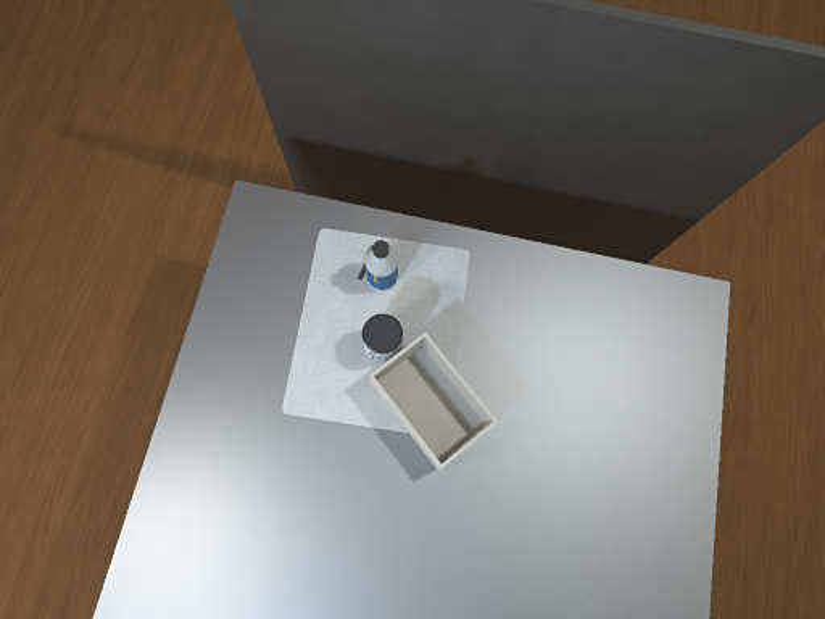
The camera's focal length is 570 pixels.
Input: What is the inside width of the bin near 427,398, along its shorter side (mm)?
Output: around 117 mm
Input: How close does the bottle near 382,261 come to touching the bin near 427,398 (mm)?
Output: around 127 mm
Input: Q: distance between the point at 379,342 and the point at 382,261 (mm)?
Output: around 145 mm
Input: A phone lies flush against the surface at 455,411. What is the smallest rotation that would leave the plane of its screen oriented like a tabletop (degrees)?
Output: around 0 degrees
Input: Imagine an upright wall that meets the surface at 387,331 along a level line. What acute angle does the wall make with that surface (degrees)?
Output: around 90 degrees
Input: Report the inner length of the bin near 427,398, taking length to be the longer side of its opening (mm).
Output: around 193 mm
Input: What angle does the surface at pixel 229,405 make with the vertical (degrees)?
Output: around 90 degrees
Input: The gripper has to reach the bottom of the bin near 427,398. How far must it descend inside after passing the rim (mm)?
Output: around 87 mm
